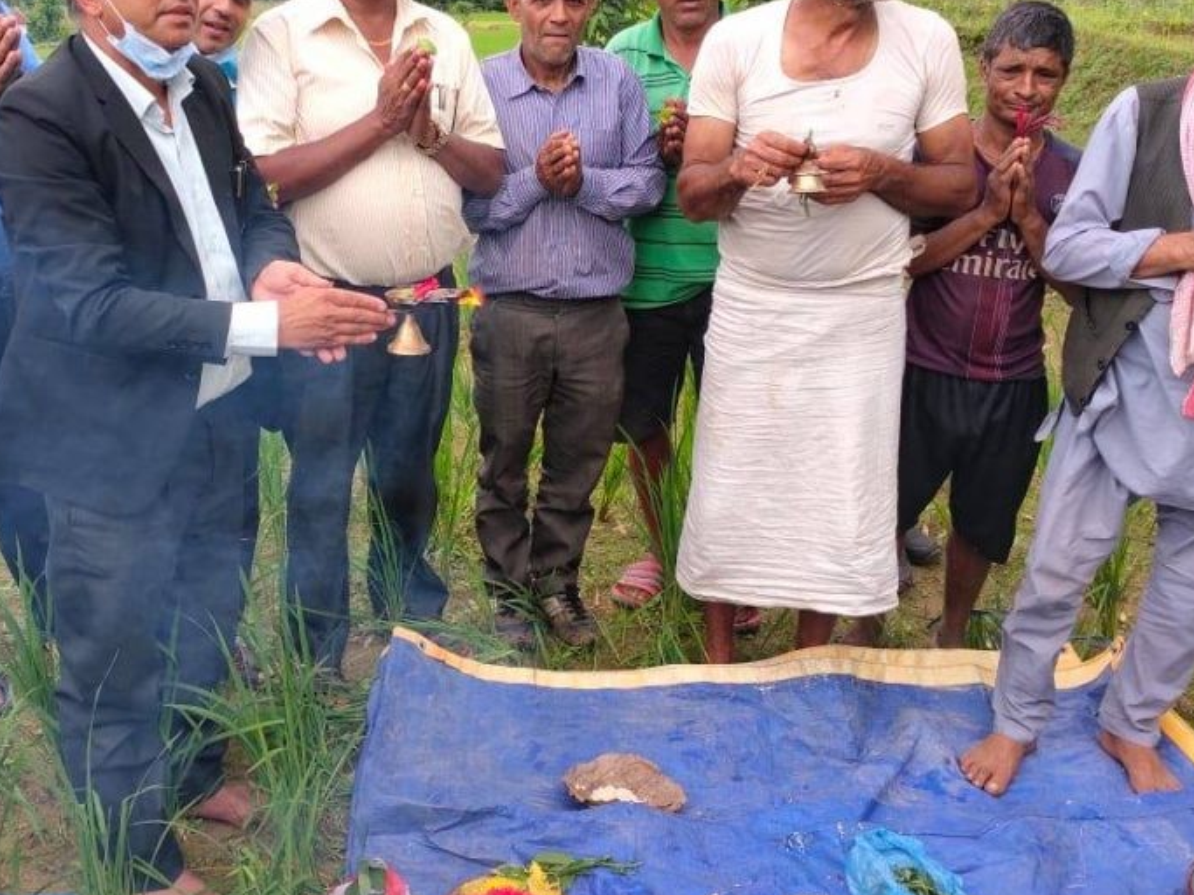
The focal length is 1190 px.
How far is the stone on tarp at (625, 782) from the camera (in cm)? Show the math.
Endpoints: (564, 781), (685, 791)
Actual size ≈ 29.0 cm
Size in the image = √((685 - 564)² + (791 - 781)²) = 121 px
Distance from the camera = focal length · actual size / size in the image = 1190 · 29.0 / 121 = 285.2 cm
